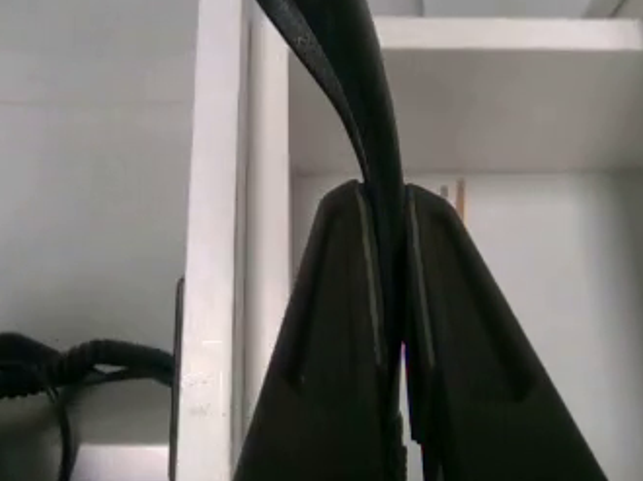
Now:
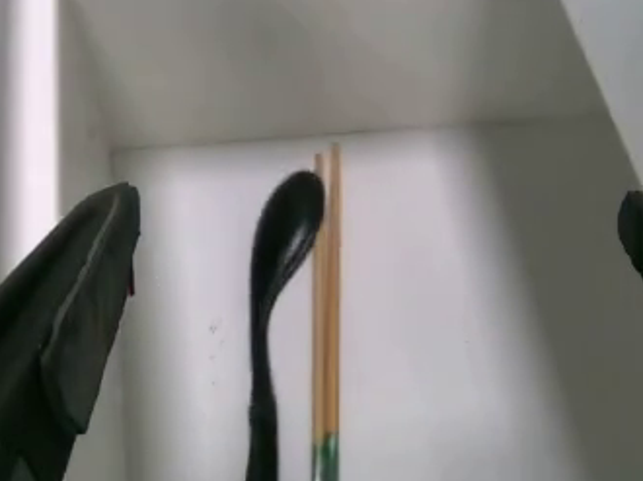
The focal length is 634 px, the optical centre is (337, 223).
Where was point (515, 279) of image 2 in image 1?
[635, 325]
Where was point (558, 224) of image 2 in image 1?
out of view
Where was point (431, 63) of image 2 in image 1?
[581, 124]
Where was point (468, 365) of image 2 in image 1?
[584, 397]
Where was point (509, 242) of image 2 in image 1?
[634, 290]
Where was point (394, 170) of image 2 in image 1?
[534, 212]
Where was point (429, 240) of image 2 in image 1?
[560, 281]
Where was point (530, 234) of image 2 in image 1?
out of view
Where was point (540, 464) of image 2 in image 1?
out of view
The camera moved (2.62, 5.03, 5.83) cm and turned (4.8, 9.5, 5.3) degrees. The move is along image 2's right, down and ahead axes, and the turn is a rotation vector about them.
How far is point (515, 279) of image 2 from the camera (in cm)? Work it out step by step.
In image 1: (635, 325)
Lens distortion: small
Corrected for the turn = (635, 325) rotated by (-4.8, -9.5, -5.3) degrees = (528, 350)
Shift in y = 350 - 279 = 71 px
Pixels from centre = 350 - 223 = 127 px
Depth = (focal length * move down - pixels from centre * move ahead) / shift = (634 * 5.03 - 127 * 5.83) / 71 = (3189.02 - 740.41) / 71 = 2448.61 / 71 = 34.5 cm
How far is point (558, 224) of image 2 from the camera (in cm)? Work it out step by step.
In image 1: out of view, so can't triangulate
Depth by eye ≈ 36.1 cm
